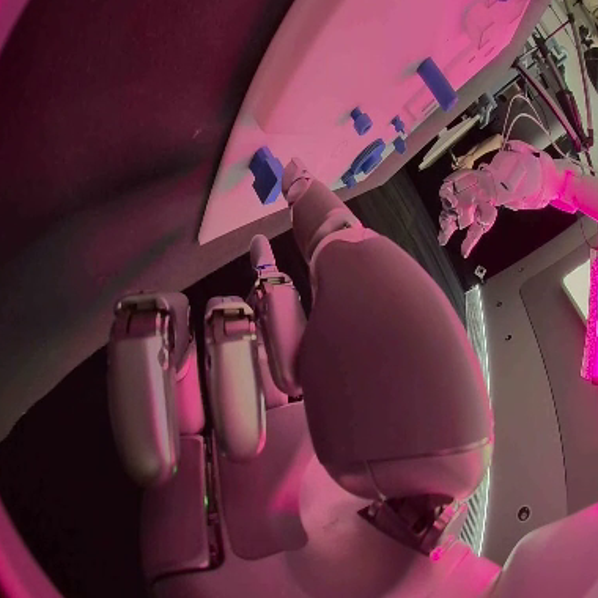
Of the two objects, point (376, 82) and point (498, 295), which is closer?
point (376, 82)

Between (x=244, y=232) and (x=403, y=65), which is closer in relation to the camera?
(x=403, y=65)

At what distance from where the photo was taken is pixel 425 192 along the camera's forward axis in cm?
210.6

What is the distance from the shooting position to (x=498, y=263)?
1.92m

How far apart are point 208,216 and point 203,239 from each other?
30 mm

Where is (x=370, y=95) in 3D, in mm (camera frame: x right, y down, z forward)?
(49, -116, 116)

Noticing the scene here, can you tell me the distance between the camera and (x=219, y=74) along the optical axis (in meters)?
0.07

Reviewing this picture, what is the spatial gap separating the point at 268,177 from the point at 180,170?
53mm

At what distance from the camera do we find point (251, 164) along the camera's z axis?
130 mm

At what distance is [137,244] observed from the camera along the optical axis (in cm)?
12.0

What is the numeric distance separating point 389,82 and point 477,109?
1666 mm

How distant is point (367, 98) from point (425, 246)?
1.99 m

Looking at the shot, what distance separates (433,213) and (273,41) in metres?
2.75

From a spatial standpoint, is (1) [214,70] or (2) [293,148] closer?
(1) [214,70]

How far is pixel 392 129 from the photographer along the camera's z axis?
0.820 feet

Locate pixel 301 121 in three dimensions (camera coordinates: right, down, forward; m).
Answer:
(0.000, -0.080, 0.103)

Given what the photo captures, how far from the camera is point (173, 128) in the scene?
3.00 inches

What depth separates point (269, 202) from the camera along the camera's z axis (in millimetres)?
137

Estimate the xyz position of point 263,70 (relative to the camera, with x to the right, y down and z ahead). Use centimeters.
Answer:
(-1.9, -8.5, 7.5)

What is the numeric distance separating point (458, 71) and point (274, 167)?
278 millimetres

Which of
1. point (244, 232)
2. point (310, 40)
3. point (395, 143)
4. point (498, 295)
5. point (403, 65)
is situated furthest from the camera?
point (498, 295)

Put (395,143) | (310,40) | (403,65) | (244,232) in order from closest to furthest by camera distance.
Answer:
(310,40)
(403,65)
(244,232)
(395,143)

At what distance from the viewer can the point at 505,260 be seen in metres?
1.84
